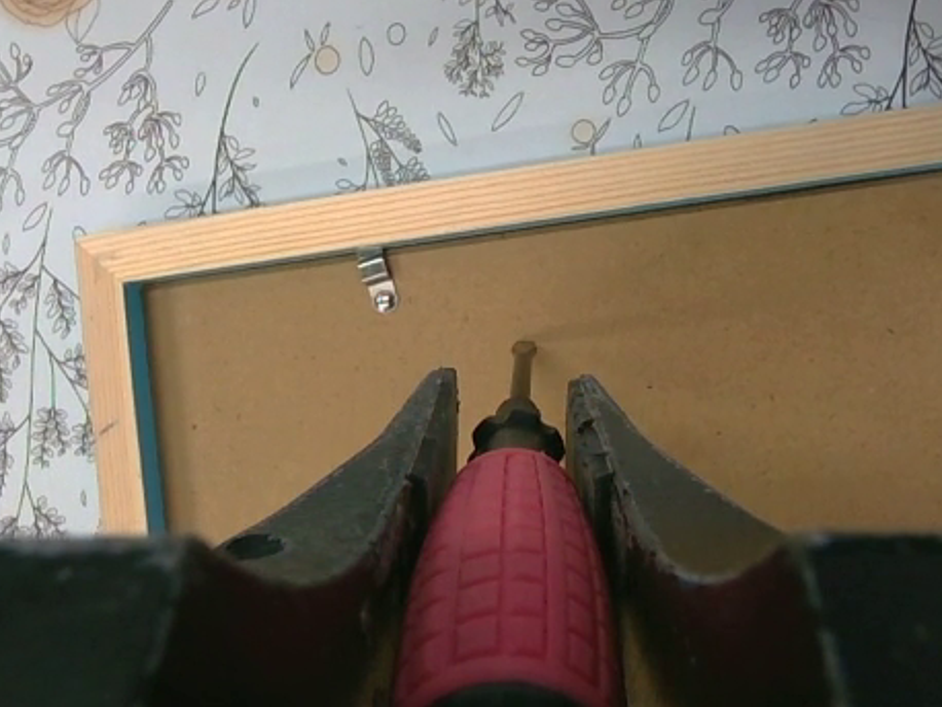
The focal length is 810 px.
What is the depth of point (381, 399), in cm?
22.7
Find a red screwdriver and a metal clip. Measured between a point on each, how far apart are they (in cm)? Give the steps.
Red screwdriver: pixel (511, 671), depth ~ 7.5 cm
Metal clip: pixel (373, 270), depth ~ 22.6 cm
Offset in the image plane ~ 5.9 cm
Depth offset = 22.6 - 7.5 = 15.1 cm
Distance = sqrt(offset in the image plane**2 + depth offset**2) = sqrt(5.9**2 + 15.1**2) = 16.2 cm
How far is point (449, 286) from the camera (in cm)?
22.5
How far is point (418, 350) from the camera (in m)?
0.23
